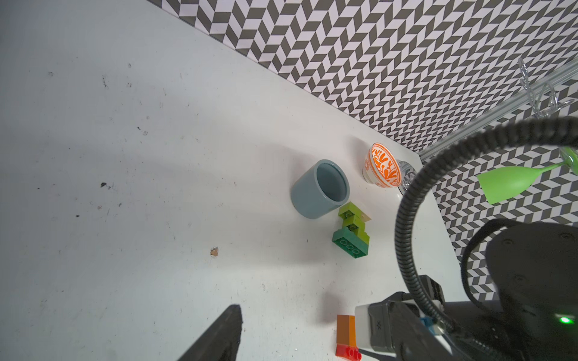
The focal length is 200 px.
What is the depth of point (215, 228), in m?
0.264
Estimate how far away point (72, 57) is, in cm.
24.3
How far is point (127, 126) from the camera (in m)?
0.249
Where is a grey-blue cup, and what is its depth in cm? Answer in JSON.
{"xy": [312, 193], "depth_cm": 31.4}
